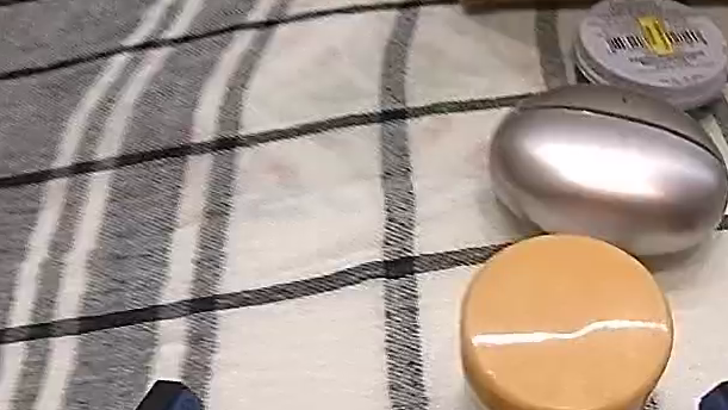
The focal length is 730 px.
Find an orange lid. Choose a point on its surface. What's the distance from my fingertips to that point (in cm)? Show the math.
Where the fingertips would meet: pixel (447, 385), depth: about 13.1 cm
Orange lid: pixel (566, 329), depth: about 13.1 cm
Forward = object depth - fingertip depth = 13.1 - 13.1 = 0.0 cm
Right of the fingertips: about 2.2 cm
Down from the fingertips: about -1.0 cm
Distance = sqrt(forward^2 + right^2 + down^2) = sqrt(0.0^2 + 2.2^2 + (-1.0)^2) = 2.4 cm
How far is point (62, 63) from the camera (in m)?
0.247
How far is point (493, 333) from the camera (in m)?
0.131
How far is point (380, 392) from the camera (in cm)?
16.4
